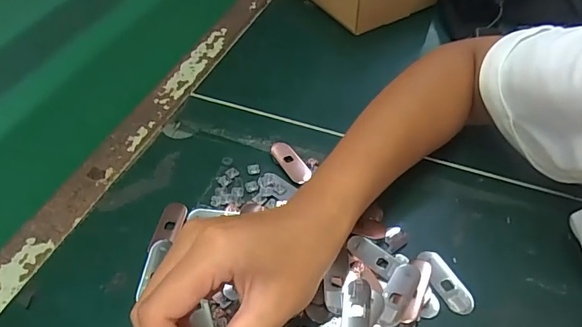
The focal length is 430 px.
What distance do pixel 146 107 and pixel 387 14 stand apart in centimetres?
29.4

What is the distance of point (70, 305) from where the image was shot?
302mm

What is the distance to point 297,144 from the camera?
39.8 cm

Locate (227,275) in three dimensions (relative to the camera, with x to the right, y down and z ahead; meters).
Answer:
(-0.030, 0.052, 0.201)

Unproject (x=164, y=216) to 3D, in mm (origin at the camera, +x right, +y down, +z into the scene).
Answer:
(-101, 43, 347)

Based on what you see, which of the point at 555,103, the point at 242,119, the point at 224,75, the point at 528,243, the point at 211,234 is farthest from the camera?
the point at 224,75

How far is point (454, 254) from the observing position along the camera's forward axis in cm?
32.2

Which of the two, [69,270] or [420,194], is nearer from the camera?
[69,270]

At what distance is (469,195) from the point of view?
1.174 ft

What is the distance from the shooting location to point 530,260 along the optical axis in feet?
1.041

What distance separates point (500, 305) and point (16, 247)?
360mm

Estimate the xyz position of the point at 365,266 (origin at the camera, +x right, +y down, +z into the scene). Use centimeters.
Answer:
(5.3, 7.3, 30.8)

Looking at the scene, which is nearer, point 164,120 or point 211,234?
point 211,234

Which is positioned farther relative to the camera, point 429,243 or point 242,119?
point 242,119

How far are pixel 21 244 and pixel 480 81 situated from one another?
0.381 metres

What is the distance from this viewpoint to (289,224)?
239 millimetres

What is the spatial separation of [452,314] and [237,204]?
0.177 meters

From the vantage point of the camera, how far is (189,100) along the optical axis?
443 mm

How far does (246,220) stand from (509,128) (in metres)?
0.234

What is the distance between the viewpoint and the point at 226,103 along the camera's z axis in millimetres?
439

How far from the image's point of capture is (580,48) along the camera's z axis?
0.275 metres

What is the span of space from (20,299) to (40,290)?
0.045 ft

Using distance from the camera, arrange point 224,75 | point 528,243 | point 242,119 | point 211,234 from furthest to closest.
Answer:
point 224,75
point 242,119
point 528,243
point 211,234
